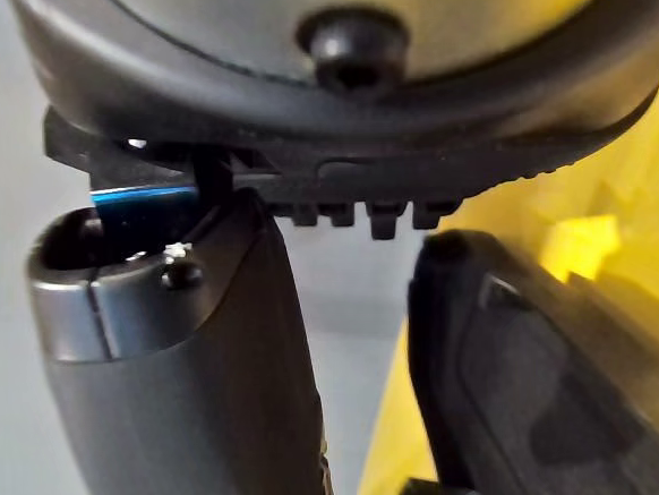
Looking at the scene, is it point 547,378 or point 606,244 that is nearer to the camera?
point 547,378

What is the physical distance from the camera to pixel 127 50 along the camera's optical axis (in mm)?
51

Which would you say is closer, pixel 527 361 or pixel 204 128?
pixel 204 128

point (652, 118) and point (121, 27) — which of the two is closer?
point (121, 27)

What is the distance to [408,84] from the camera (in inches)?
2.31

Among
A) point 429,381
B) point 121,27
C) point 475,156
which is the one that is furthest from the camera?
point 429,381

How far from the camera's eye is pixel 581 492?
0.079 m

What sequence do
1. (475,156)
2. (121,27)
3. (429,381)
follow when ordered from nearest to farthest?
1. (121,27)
2. (475,156)
3. (429,381)

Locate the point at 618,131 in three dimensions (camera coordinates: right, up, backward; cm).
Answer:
(6.2, 2.5, -7.3)

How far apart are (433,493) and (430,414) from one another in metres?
0.025

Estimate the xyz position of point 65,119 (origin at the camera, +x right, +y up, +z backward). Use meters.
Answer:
(-0.053, 0.025, -0.067)

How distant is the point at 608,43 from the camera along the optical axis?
0.054 m

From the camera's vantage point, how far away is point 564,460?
0.273 feet

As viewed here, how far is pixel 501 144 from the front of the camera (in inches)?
2.71

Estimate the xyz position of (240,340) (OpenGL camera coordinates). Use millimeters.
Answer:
(-16, -17, -61)

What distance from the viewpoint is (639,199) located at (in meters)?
0.121

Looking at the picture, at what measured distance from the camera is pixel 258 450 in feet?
0.216

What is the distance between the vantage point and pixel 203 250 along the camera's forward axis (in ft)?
0.179

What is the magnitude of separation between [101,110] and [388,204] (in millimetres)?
71

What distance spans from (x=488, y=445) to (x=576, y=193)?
0.105 metres

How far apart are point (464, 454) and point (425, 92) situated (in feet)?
0.339

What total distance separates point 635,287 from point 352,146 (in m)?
0.119

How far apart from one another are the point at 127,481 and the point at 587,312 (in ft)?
0.362
